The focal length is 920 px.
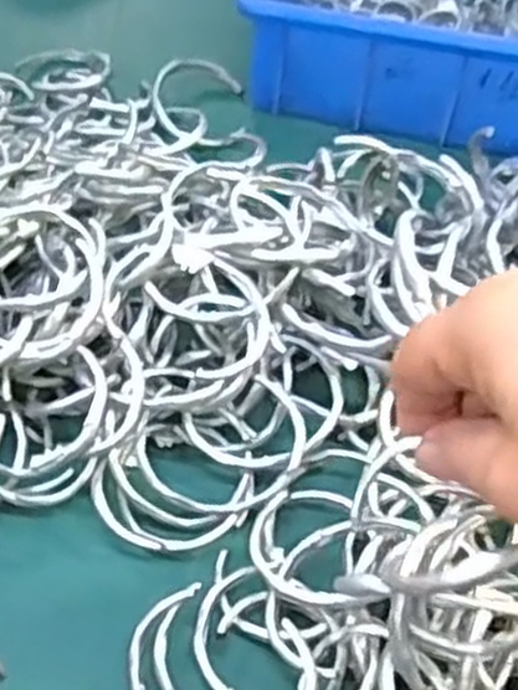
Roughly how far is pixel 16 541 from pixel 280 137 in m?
0.282

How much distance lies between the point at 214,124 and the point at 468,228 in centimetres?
19.5

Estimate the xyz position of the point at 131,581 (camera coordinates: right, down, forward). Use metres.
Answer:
(-0.051, 0.094, 0.360)

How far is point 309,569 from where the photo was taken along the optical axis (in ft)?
1.193

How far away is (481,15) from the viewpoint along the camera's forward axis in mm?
564

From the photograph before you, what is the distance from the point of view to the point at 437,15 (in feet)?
1.727

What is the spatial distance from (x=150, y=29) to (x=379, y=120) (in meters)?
0.165

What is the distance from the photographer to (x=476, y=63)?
48.4 cm

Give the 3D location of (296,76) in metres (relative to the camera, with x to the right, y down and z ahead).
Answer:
(0.018, -0.145, 0.509)

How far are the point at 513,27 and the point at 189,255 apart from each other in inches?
10.98

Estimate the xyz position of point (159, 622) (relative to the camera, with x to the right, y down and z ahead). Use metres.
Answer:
(-0.037, 0.102, 0.334)

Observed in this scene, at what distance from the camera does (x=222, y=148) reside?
51.5 centimetres

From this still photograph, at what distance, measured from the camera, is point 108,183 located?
0.409 metres

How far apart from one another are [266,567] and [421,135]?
27.6cm

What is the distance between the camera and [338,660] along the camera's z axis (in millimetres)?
333

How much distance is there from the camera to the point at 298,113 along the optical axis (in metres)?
0.529

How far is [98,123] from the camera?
50.0cm
